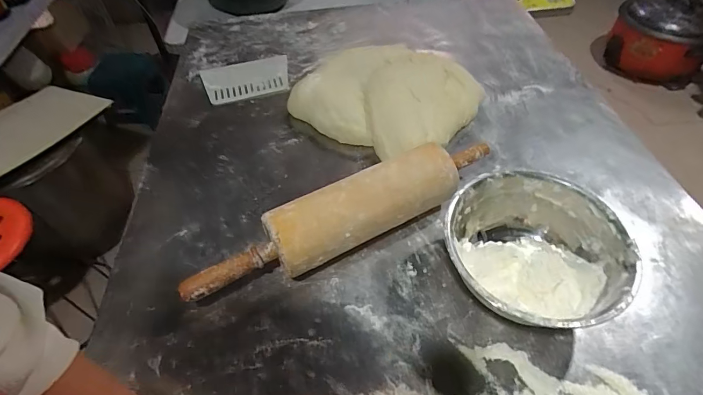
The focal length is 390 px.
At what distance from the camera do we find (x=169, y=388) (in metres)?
0.388

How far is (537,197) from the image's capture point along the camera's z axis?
0.466 meters

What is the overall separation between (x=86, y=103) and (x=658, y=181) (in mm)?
1154

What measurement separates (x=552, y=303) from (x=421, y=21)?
0.573 meters

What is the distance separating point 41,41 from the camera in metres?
1.090

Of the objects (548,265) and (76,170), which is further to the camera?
(76,170)

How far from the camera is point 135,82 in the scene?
1.216 meters

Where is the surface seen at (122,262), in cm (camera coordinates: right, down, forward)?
(-27.9, 7.9, 47.0)

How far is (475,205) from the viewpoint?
472 mm

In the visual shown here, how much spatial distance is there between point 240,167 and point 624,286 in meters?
0.485

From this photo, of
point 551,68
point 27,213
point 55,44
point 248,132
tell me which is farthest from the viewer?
point 55,44

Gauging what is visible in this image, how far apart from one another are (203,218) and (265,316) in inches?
6.42

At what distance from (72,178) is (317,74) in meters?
0.892

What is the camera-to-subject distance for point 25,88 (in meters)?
1.068

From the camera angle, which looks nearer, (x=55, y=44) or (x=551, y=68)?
(x=551, y=68)

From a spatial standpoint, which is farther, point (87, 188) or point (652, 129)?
point (652, 129)

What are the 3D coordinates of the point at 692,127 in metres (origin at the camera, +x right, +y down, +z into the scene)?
(1.214, -0.250, 1.372)

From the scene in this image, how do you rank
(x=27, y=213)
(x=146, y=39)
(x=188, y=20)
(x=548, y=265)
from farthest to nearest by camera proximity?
(x=146, y=39)
(x=27, y=213)
(x=188, y=20)
(x=548, y=265)

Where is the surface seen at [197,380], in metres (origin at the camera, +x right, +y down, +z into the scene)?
(-0.158, 0.188, 0.395)

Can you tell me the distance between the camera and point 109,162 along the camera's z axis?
1200 mm

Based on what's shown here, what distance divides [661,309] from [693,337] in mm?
35

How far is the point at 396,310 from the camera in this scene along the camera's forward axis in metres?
0.446

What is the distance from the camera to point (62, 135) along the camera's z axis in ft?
2.991
